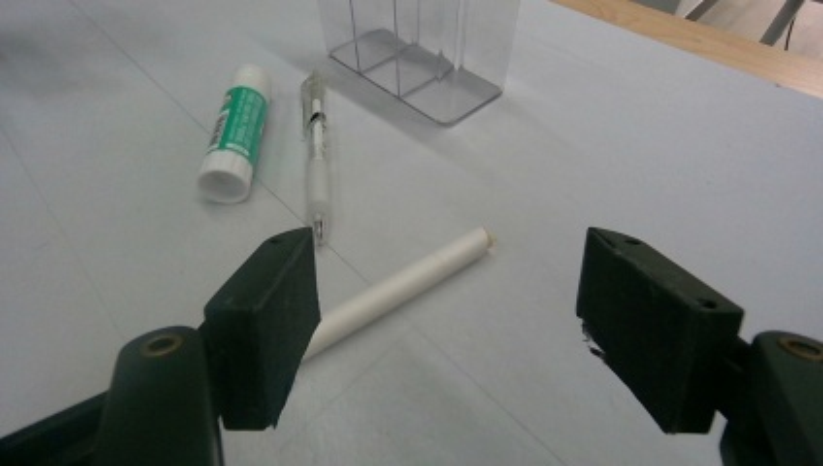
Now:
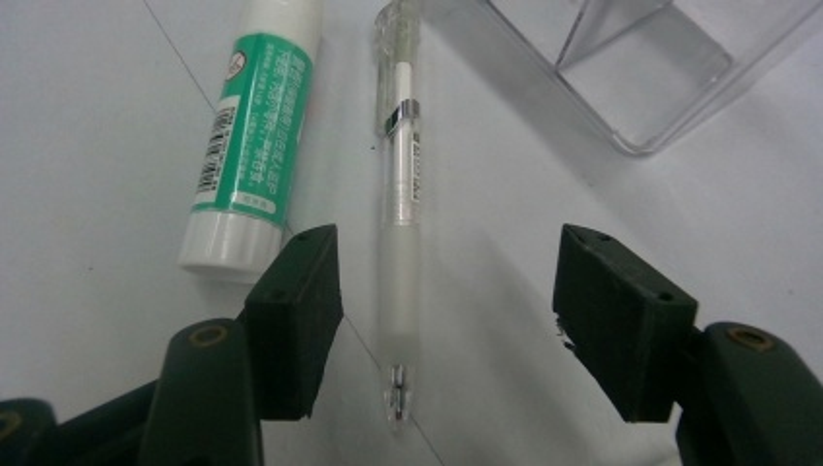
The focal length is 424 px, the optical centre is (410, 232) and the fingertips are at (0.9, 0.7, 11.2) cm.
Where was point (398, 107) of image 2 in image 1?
[314, 115]
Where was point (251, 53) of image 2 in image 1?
[235, 93]
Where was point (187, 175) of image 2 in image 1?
[195, 159]
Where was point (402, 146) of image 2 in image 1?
[316, 130]
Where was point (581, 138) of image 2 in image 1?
[415, 123]
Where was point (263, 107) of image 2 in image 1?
[242, 113]
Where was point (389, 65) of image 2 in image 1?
[308, 101]
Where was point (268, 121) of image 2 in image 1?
[244, 118]
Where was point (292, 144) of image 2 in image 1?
[257, 132]
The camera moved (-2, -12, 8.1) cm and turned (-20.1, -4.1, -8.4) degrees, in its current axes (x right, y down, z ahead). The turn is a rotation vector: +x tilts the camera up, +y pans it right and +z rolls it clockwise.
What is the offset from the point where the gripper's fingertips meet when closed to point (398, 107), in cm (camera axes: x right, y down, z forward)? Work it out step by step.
In image 1: (314, 115)
Lens distortion: small
With the camera's turn undone = (314, 115) rotated by (20.1, 4.1, 8.4) degrees = (364, -81)
Shift in y = -81 - 107 = -188 px
Pixels from centre = -81 - 232 = -313 px
Depth = (focal length * move down - pixels from centre * move ahead) / shift = (424 * (-12) - (-313) * 8.1) / (-188) = (-5088 - (-2535.3)) / (-188) = -2552.7 / (-188) = 13.6 cm
Right of the camera = (x - centre x) * depth / focal length = (398 - 410) * 13.6 / 424 = -0.4 cm
Down from the camera = (y - centre y) * depth / focal length = (107 - 232) * 13.6 / 424 = -4.0 cm
Offset = (right, down, depth) - fingertips = (-0.4, -4.0, 13.6) - (0.9, 0.7, 11.2) = (-1.3, -4.7, 2.4) cm
Between the fingers? no
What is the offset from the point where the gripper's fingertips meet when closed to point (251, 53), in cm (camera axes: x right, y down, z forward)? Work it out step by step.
In image 1: (235, 93)
Lens distortion: small
With the camera's turn undone = (235, 93) rotated by (20.1, 4.1, 8.4) degrees = (274, -124)
Shift in y = -124 - 53 = -177 px
Pixels from centre = -124 - 232 = -356 px
Depth = (focal length * move down - pixels from centre * move ahead) / shift = (424 * (-12) - (-356) * 8.1) / (-177) = (-5088 - (-2883.6)) / (-177) = -2204.4 / (-177) = 12.5 cm
Right of the camera = (x - centre x) * depth / focal length = (251 - 410) * 12.5 / 424 = -4.7 cm
Down from the camera = (y - centre y) * depth / focal length = (53 - 232) * 12.5 / 424 = -5.3 cm
Offset = (right, down, depth) - fingertips = (-4.7, -5.3, 12.5) - (0.9, 0.7, 11.2) = (-5.6, -6.0, 1.3) cm
Between the fingers? no
